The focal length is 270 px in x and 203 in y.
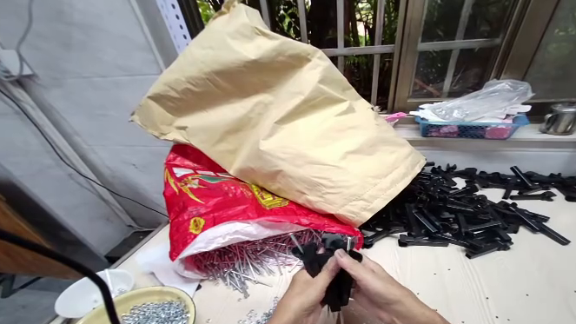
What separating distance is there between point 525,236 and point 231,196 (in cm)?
66.7

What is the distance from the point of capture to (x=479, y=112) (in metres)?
0.72

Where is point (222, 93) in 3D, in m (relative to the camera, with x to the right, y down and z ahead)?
(-0.146, -0.201, 0.694)

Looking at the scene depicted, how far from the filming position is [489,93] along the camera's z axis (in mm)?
748

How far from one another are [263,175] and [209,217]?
0.18 metres

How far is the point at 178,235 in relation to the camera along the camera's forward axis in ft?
1.81

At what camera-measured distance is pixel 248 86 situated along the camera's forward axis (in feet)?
2.23

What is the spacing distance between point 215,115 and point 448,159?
702 mm

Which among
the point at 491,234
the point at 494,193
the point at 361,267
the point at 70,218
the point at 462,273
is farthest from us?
the point at 70,218

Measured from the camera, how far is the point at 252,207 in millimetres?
576

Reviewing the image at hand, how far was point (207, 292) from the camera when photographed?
47.5 cm

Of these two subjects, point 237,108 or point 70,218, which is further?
point 70,218

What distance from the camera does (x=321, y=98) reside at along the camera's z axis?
646 millimetres

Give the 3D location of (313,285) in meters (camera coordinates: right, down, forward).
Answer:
(0.030, 0.195, 0.299)

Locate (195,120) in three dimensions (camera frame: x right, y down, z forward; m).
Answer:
(-0.224, -0.128, 0.736)

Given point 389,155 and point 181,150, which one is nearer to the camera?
point 389,155

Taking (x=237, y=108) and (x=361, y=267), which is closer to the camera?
(x=361, y=267)

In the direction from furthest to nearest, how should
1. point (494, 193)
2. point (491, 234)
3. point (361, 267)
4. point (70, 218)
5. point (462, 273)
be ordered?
1. point (70, 218)
2. point (494, 193)
3. point (491, 234)
4. point (462, 273)
5. point (361, 267)

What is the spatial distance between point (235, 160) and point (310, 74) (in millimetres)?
332

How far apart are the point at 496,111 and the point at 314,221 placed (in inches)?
25.10

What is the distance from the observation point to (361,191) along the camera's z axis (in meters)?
0.54

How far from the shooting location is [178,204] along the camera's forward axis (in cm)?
65.8

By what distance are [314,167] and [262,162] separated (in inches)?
5.01
